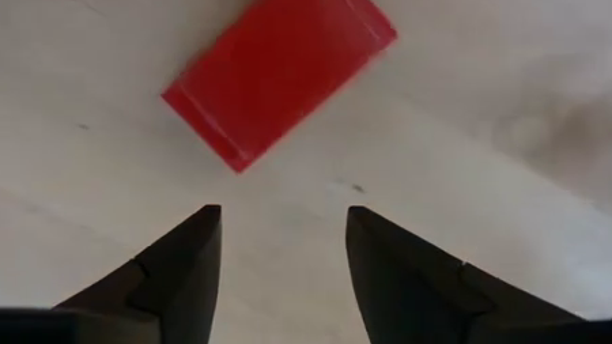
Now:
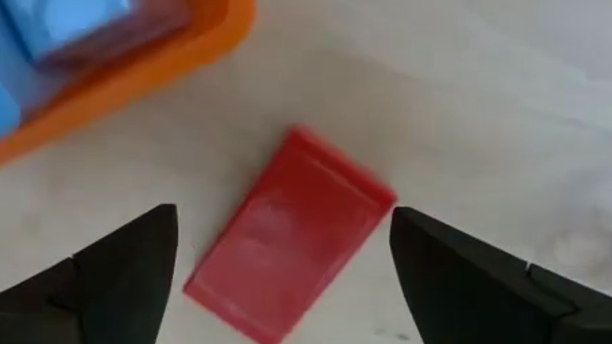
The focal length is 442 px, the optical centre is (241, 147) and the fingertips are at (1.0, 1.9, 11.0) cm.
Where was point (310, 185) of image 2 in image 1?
[319, 4]
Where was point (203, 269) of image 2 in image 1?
[189, 76]
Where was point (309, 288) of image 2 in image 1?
[289, 114]
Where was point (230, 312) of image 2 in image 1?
[209, 126]
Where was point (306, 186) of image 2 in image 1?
[315, 4]
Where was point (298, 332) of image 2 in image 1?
[268, 157]
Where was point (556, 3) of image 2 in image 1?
out of view
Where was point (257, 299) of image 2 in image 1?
[240, 113]
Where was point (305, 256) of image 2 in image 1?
[297, 77]
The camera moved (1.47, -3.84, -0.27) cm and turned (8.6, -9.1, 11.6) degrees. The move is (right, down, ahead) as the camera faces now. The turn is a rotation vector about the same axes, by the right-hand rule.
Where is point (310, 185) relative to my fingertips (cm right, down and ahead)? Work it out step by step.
Same point in image 1: (319, 4)
Lens distortion: small
Without the rotation = (319, 4) rotated by (-8.6, 9.1, -11.6) degrees = (365, 51)
Parallax in y = 51 − 185 = -134 px
Pixels from centre = 51 − 147 = -96 px
Depth = (focal length × move down − pixels from centre × move ahead) ÷ parallax = (442 × (-3.84) − (-96) × (-0.27)) ÷ (-134) = (-1697.28 − 25.92) ÷ (-134) = -1723.2 ÷ (-134) = 12.9 cm
Right of the camera = (x − centre x) × depth ÷ focal length = (310 − 241) × 12.9 ÷ 442 = 2.0 cm
Down from the camera = (y − centre y) × depth ÷ focal length = (185 − 147) × 12.9 ÷ 442 = 1.1 cm
From the fingertips = (right, down, depth) − fingertips = (2.0, 1.1, 12.9) − (1.0, 1.9, 11.0) = (1.0, -0.8, 1.9) cm
Between the fingers? no
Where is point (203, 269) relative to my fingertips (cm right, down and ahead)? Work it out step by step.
Same point in image 1: (189, 76)
Lens distortion: small
Without the rotation = (189, 76) rotated by (-8.6, 9.1, -11.6) degrees = (253, 148)
Parallax in y = 148 − 269 = -121 px
Pixels from centre = 148 − 147 = 1 px
Depth = (focal length × move down − pixels from centre × move ahead) ÷ parallax = (442 × (-3.84) − 1 × (-0.27)) ÷ (-121) = (-1697.28 − (-0.27)) ÷ (-121) = -1697.01 ÷ (-121) = 14.0 cm
Right of the camera = (x − centre x) × depth ÷ focal length = (203 − 241) × 14.0 ÷ 442 = -1.2 cm
Down from the camera = (y − centre y) × depth ÷ focal length = (269 − 147) × 14.0 ÷ 442 = 3.9 cm
From the fingertips = (right, down, depth) − fingertips = (-1.2, 3.9, 14.0) − (1.0, 1.9, 11.0) = (-2.2, 2.0, 3.0) cm
Between the fingers? no
